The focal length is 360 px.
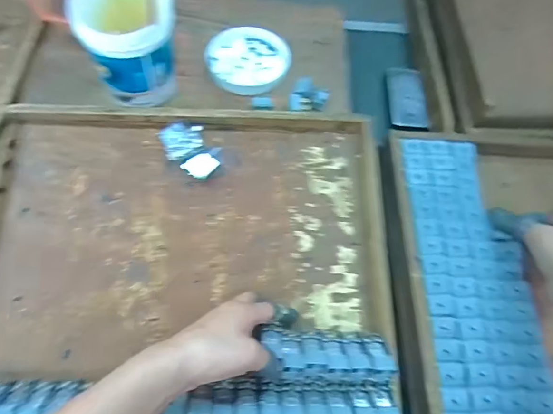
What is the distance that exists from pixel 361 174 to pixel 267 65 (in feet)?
0.780

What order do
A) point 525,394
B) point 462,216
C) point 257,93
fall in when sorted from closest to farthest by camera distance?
point 525,394 → point 462,216 → point 257,93

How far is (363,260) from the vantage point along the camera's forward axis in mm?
469

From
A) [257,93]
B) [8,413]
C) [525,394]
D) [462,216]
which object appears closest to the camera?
[8,413]

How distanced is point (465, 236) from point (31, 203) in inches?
21.49

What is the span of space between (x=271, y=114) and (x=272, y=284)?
22.8cm

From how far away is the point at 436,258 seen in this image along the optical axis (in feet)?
1.477

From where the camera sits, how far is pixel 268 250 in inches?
18.56

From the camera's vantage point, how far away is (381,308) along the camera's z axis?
440mm

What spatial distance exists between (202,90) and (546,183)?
50.0cm

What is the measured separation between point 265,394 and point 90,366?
8.07 inches

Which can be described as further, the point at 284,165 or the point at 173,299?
the point at 284,165

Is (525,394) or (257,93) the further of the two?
(257,93)

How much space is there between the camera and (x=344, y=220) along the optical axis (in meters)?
0.495

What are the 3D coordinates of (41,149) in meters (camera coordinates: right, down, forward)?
(-0.309, -0.076, 0.455)

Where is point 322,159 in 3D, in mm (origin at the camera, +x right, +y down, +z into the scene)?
(62, -65, 505)

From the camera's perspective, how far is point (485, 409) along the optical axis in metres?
0.396

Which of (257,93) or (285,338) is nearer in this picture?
(285,338)

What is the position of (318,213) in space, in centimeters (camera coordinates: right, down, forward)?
(5.5, 0.9, 49.2)

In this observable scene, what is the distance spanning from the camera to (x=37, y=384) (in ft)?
1.233

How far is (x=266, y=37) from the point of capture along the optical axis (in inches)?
23.11

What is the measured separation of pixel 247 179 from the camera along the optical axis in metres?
0.479

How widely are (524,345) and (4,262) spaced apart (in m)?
0.610
